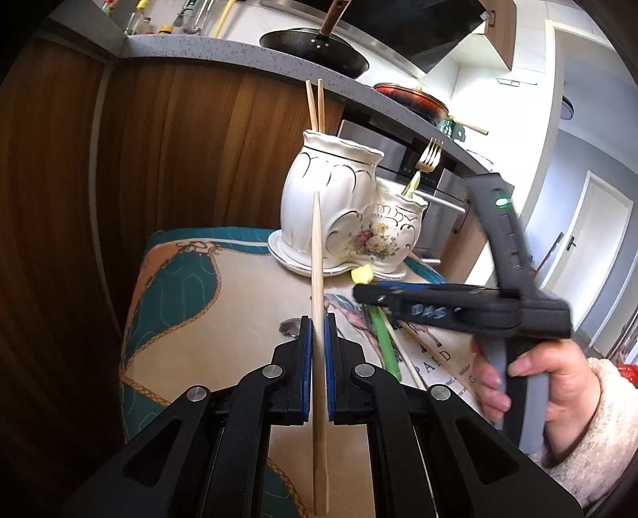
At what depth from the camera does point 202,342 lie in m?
0.16

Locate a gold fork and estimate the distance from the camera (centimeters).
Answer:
[428,155], 31.5 centimeters

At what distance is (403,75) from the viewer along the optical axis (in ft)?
3.16

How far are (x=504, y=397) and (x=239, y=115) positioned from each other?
51.5cm

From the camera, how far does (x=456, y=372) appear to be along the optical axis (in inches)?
7.89

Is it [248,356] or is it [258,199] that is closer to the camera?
[248,356]

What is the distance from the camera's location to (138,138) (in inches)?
11.68

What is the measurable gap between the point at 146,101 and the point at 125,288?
39.4cm

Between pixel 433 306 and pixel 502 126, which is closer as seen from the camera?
pixel 433 306

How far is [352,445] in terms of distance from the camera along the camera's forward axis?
122 millimetres

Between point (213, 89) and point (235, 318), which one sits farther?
point (213, 89)

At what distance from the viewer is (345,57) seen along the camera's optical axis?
510mm

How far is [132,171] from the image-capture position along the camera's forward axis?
32.2 centimetres

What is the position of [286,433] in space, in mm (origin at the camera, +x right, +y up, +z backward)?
(-19, -101, -120)

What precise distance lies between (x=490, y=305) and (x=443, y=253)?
2.932ft

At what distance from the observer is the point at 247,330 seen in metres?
0.18

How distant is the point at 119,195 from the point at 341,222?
41.1cm

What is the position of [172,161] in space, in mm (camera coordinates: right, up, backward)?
(-260, 180, -353)
